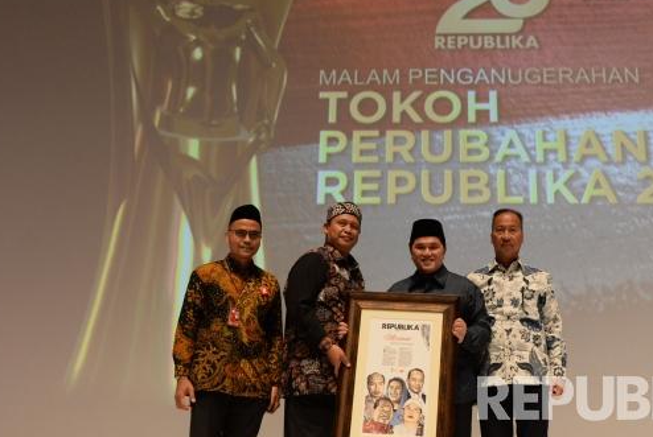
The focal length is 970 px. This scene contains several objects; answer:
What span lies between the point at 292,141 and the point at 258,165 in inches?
7.6

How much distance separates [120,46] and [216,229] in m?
1.01

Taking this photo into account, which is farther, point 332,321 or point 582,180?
point 582,180

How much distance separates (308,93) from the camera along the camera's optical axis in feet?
15.0

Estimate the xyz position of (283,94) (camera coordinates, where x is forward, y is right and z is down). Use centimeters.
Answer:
(457, -20, -58)

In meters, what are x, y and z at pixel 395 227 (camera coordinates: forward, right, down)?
(4.36, 0.31, 0.04)

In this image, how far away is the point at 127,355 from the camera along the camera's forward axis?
14.5 feet

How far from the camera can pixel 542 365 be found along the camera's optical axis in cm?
334

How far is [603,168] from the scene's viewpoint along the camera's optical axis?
4329mm

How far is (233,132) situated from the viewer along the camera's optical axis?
4558 millimetres

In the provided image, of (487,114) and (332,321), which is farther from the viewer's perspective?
(487,114)

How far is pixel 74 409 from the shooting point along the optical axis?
4434 millimetres

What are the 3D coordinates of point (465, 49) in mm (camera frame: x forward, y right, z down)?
(4486, 649, -788)

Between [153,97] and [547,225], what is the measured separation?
193 centimetres

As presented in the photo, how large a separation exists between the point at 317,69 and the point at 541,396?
1985mm

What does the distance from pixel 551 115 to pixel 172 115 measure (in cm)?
176

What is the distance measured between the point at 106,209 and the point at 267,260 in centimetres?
81

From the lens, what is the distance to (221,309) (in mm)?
3298

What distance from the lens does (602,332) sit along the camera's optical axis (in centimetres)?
423

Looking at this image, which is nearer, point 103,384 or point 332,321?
point 332,321

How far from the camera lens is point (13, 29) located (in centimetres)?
482
